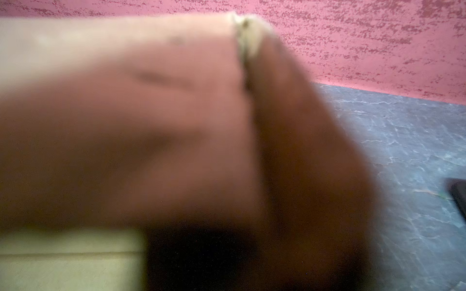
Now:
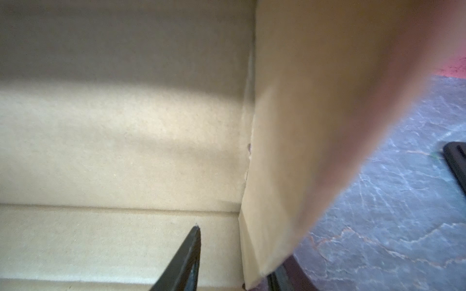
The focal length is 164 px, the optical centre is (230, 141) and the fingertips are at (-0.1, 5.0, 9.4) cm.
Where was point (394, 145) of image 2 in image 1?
[399, 183]
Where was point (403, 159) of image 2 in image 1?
[410, 200]
